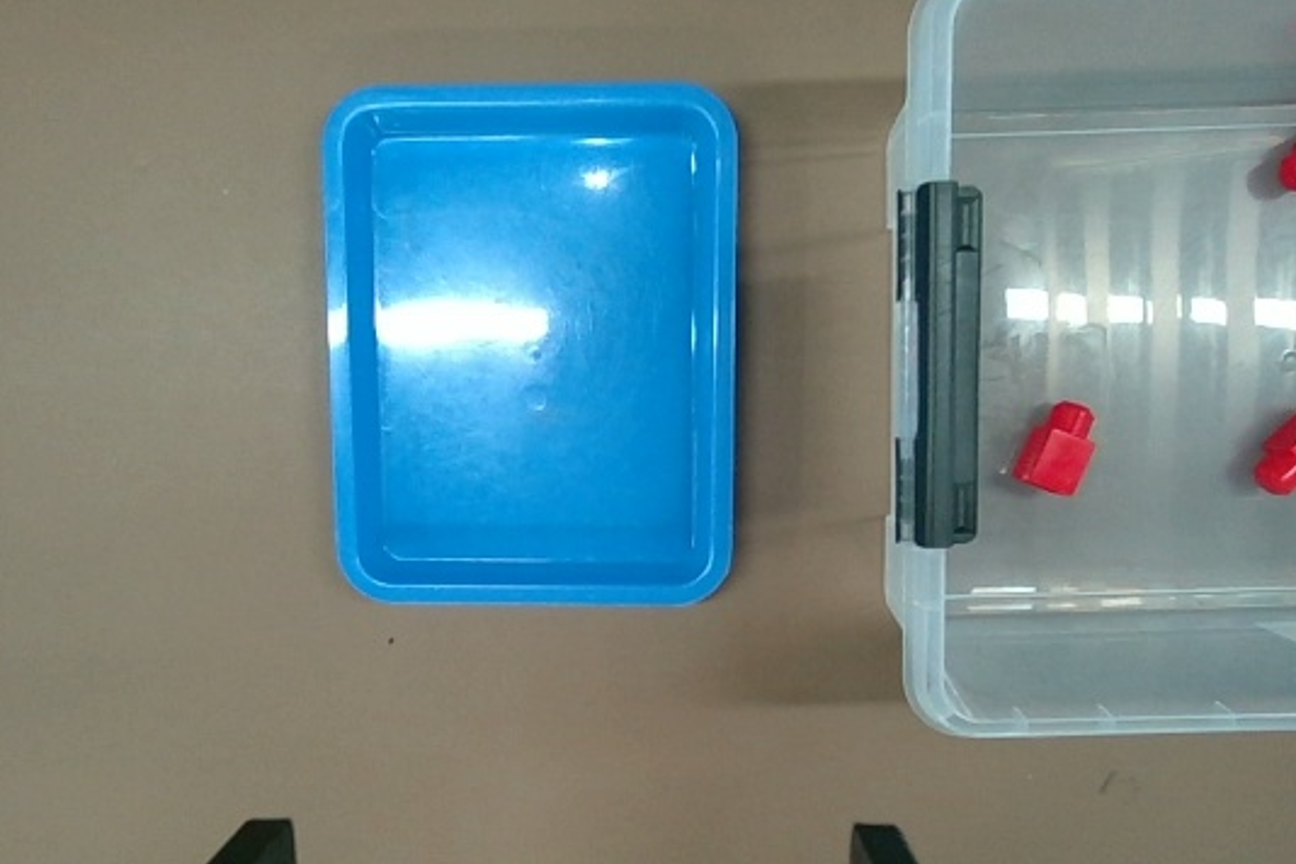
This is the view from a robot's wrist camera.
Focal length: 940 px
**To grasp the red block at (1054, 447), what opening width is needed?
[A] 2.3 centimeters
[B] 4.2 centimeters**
[B] 4.2 centimeters

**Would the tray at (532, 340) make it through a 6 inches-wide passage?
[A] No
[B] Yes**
[A] No

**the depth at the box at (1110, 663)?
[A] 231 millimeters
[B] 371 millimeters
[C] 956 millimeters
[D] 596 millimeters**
[D] 596 millimeters

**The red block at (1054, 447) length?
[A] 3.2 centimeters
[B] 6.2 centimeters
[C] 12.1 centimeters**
[B] 6.2 centimeters

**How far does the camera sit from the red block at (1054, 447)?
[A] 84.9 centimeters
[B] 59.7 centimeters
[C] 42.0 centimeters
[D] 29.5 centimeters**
[B] 59.7 centimeters

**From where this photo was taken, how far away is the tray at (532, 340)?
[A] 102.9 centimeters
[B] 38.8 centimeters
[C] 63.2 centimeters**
[C] 63.2 centimeters

